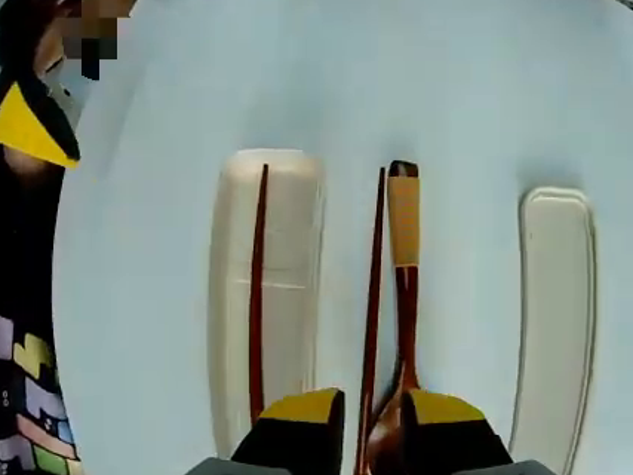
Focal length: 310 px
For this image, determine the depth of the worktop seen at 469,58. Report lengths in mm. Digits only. 164
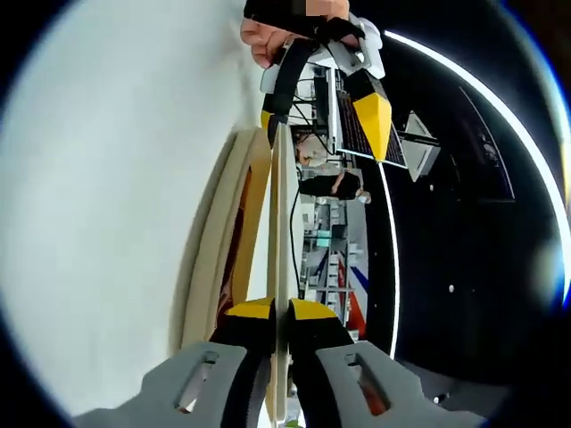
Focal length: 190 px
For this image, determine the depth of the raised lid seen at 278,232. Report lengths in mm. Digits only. 112
